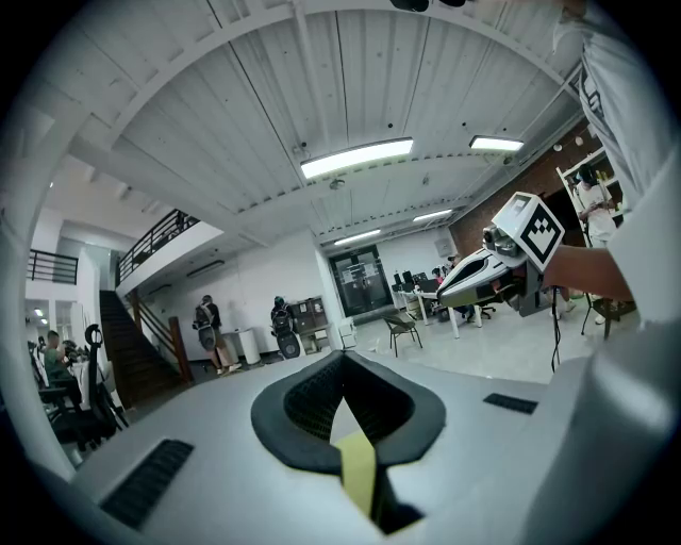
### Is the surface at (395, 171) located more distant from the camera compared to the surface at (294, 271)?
nope

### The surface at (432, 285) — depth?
Approximately 9 feet.

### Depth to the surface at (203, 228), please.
The camera is 7 feet from the surface at (203, 228).

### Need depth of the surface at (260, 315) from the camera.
It's roughly 11 feet from the lens.

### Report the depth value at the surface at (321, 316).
It's about 10 feet away.

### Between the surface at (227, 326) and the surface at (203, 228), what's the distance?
The distance is about 8 feet.

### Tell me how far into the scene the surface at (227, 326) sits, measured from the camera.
Its depth is about 11 feet.

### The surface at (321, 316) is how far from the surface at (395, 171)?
Around 10 feet, point to point.

